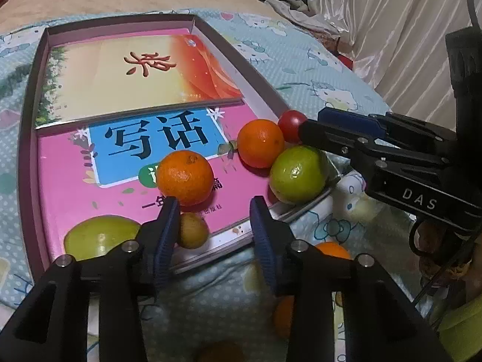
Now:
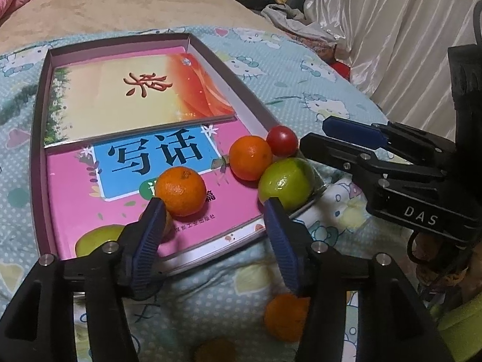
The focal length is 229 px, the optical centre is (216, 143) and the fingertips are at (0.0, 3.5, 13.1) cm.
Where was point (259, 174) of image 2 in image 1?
[271, 161]
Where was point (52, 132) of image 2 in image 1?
[45, 112]
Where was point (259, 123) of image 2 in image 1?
[268, 108]
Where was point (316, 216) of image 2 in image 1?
[329, 208]
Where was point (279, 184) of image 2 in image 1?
[293, 173]
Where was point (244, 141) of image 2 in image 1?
[254, 125]
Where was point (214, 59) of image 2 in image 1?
[220, 40]
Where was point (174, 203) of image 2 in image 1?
[179, 191]
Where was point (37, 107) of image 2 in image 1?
[30, 87]
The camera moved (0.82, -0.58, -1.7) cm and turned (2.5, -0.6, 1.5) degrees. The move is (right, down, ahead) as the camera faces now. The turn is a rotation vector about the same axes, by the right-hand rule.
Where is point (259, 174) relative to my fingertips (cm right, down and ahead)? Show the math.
Same point in image 1: (271, 161)
Lens distortion: small
Corrected for the turn = (271, 161) rotated by (-2.5, 0.6, -1.5) degrees = (274, 170)
Parallax in x = 274 - 259 = 15 px
Pixels from centre = 274 - 216 = 58 px
Depth = (focal length · move right - pixels from centre · move ahead) / parallax = (229 · 0.82 - 58 · (-1.7)) / 15 = (187.78 - (-98.6)) / 15 = 286.38 / 15 = 19.1 cm
Right of the camera = (x - centre x) · depth / focal length = (259 - 216) · 19.1 / 229 = 3.6 cm
Down from the camera = (y - centre y) · depth / focal length = (174 - 143) · 19.1 / 229 = 2.6 cm
Offset = (right, down, depth) - fingertips = (3.6, 2.6, 19.1) - (0.0, 3.5, 13.1) = (3.6, -0.9, 6.0) cm
Is that point where the fingertips would close? no
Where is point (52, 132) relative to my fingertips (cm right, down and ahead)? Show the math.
Same point in image 1: (45, 112)
Lens distortion: too large to triangulate
Depth by eye ≈ 17.7 cm
Right of the camera ≈ -15.6 cm
Down from the camera ≈ -1.1 cm
Offset = (right, down, depth) - fingertips = (-15.6, -1.1, 17.7) - (0.0, 3.5, 13.1) = (-15.6, -4.6, 4.6) cm
Is that point where the fingertips would close? no
